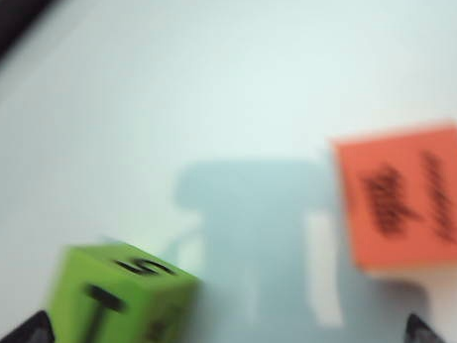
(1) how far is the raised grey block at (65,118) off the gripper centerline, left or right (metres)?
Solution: Raised grey block not visible
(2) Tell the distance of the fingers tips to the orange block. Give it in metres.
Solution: 0.103 m
